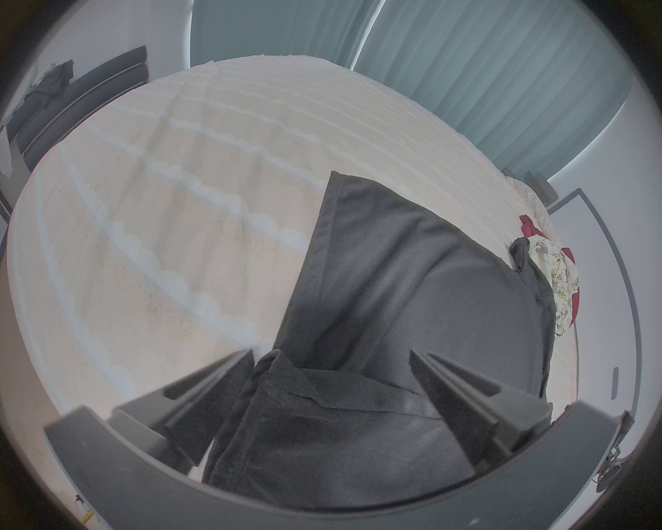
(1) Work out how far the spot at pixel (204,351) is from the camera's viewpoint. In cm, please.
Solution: 8.8
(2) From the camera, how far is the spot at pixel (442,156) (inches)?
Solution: 14.5
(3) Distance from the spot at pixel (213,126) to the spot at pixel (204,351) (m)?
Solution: 0.258
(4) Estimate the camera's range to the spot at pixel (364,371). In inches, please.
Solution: 4.3
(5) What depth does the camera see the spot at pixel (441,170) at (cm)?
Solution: 31.2
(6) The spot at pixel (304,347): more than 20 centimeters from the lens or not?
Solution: no
